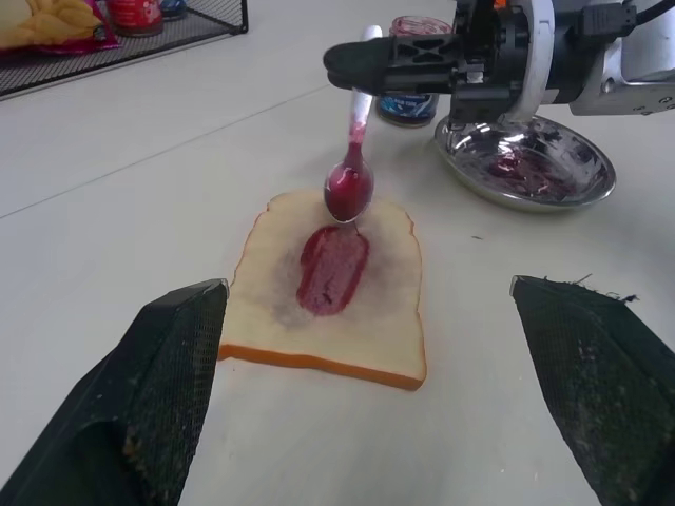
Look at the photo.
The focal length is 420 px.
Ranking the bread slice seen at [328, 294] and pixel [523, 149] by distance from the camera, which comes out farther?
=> Pixel [523, 149], I'd say.
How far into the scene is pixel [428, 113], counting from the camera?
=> About 37.9 cm from the camera.
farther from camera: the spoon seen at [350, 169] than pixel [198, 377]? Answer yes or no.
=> yes
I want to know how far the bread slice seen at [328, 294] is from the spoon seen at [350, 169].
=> ~6.9 cm
